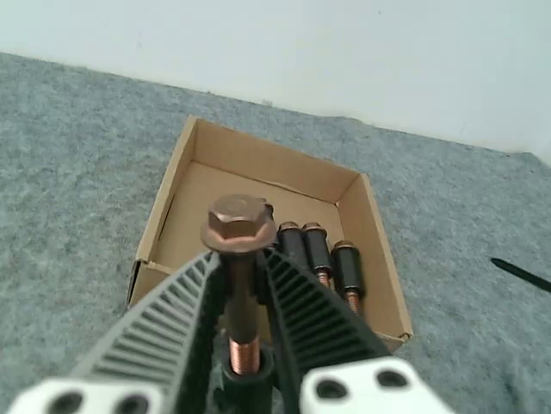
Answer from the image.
Give the depth of the copper-coloured bolt at pixel [237, 227] relative to the camera. Answer in a sentence.
The camera is 11.0 cm from the copper-coloured bolt at pixel [237, 227].
Please report the distance between the lens and the spot at [162, 89]. Tell me briefly.
Roughly 45.9 cm.
depth of the spot at [209, 90] relative to the spot at [84, 317], how much more
Tell me briefly.
26.7 cm, approximately.
